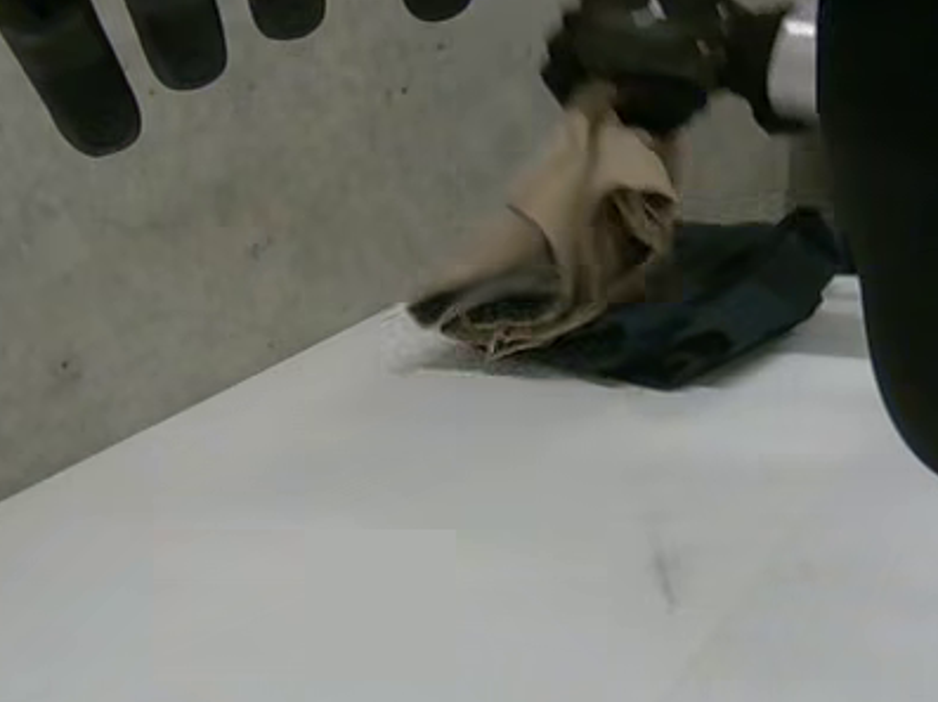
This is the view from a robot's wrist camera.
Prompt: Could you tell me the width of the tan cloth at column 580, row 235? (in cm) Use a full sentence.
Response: The estimated width of the tan cloth at column 580, row 235 is 10.6cm.

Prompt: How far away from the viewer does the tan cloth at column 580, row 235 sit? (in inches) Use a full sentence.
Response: In camera coordinates, the tan cloth at column 580, row 235 has a depth of 24.1in.

